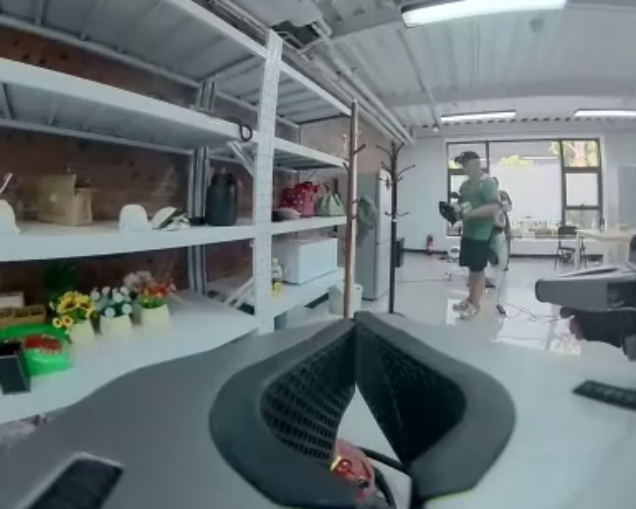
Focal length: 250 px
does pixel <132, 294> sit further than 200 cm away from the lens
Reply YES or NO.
NO
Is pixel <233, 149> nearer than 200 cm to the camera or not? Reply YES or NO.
YES
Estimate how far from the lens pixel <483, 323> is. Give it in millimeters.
2147
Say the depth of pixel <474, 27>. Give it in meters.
1.469
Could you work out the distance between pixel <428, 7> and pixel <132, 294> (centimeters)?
233.5
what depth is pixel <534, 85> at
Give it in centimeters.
220.2
